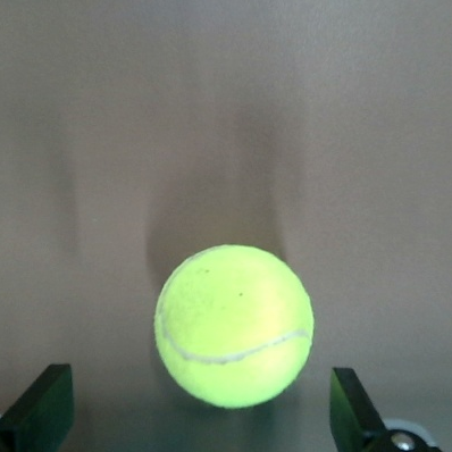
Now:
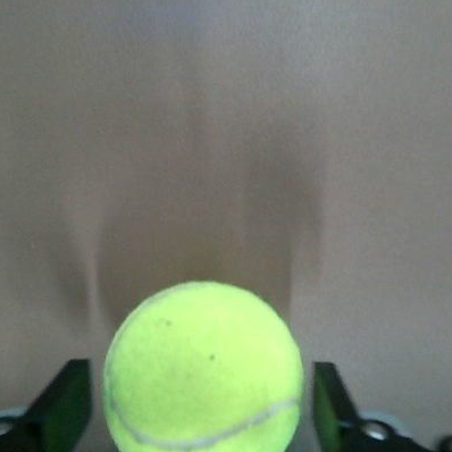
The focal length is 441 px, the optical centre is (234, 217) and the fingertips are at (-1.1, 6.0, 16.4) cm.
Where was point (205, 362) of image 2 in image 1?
[236, 297]
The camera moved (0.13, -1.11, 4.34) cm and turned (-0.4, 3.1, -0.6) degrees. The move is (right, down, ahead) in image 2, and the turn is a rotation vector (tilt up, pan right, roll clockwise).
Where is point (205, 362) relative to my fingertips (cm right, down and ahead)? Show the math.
In image 1: (236, 297)
Lens distortion: small
Corrected for the turn = (236, 297) rotated by (0.4, -3.1, 0.6) degrees = (211, 294)
Disparity in y = 294 - 362 = -68 px
Pixels from centre = 294 - 217 = 77 px
Depth = (focal length * move down - pixels from centre * move ahead) / disparity = (441 * (-1.11) - 77 * 4.34) / (-68) = (-489.51 - 334.18) / (-68) = -823.69 / (-68) = 12.1 cm
Right of the camera = (x - centre x) * depth / focal length = (205 - 234) * 12.1 / 441 = -0.8 cm
Down from the camera = (y - centre y) * depth / focal length = (362 - 217) * 12.1 / 441 = 4.0 cm
Offset = (right, down, depth) - fingertips = (-0.8, 4.0, 12.1) - (-1.1, 6.0, 16.4) = (0.3, -2.0, -4.3) cm
If I closed now, would that point be between the fingertips? no
